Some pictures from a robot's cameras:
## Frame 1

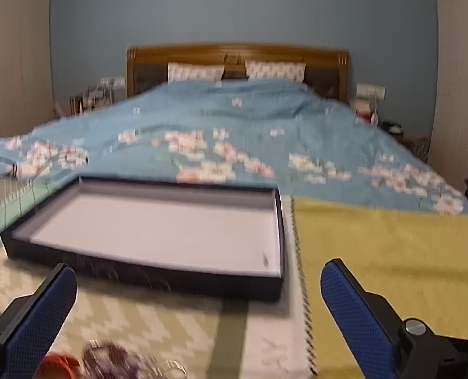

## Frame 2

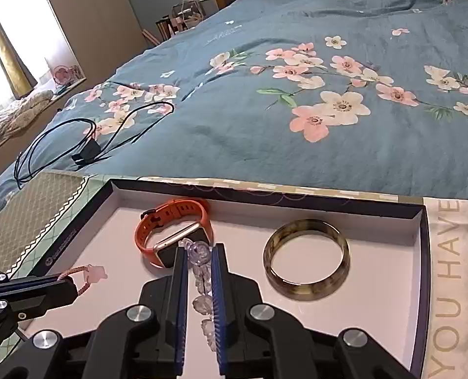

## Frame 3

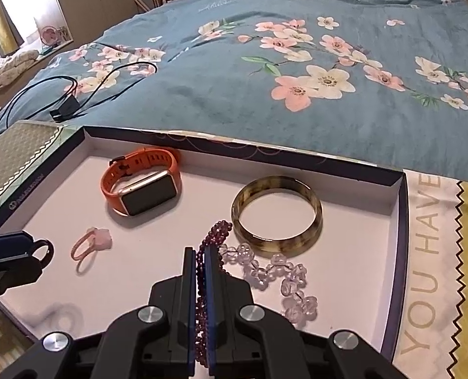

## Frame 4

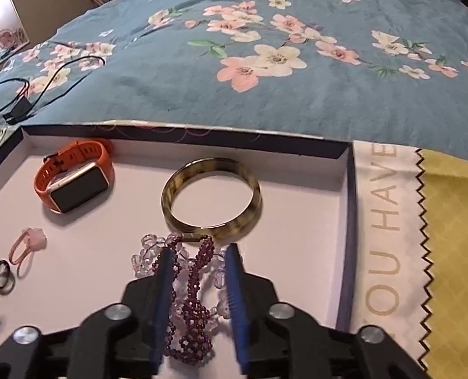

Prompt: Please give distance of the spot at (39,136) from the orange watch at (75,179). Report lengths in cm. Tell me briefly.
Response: Best guess: 10.9 centimetres.

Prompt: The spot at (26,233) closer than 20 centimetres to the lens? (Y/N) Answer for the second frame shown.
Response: N

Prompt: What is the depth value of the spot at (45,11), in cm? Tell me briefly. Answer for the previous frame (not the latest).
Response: Somewhere near 181.7 centimetres.

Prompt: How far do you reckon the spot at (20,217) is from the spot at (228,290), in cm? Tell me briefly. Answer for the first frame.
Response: I'd say 25.6 centimetres.

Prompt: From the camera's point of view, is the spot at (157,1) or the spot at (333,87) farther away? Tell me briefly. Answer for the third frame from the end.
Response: The spot at (157,1).

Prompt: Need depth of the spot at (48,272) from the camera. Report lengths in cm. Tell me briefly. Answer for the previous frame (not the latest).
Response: Somewhere near 19.4 centimetres.

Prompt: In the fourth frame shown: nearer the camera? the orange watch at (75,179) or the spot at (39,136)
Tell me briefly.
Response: The orange watch at (75,179) is closer to the camera.

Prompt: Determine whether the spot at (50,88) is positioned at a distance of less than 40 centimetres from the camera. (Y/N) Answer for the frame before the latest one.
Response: N

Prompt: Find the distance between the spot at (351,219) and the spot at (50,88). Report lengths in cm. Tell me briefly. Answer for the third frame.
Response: Around 85.0 centimetres, point to point.

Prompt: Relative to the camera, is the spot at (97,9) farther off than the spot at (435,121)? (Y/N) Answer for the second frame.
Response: Y

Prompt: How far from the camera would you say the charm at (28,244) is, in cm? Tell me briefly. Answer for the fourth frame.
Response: About 17.6 centimetres from the camera.

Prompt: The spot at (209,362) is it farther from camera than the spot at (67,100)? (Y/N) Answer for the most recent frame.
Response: N

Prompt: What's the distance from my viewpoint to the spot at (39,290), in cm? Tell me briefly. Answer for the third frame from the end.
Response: It's 14.7 centimetres away.

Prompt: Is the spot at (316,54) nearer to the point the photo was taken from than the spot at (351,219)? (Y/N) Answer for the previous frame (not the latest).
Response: N

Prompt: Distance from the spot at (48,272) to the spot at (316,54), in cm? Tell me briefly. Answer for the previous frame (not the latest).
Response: Somewhere around 55.7 centimetres.

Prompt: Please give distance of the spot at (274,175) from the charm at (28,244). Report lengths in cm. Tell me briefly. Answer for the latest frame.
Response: Estimated: 17.8 centimetres.

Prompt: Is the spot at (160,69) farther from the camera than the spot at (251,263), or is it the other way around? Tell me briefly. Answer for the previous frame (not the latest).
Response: It would be the spot at (160,69).

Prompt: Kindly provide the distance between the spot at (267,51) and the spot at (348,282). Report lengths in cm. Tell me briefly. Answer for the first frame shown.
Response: It's about 232.3 centimetres.

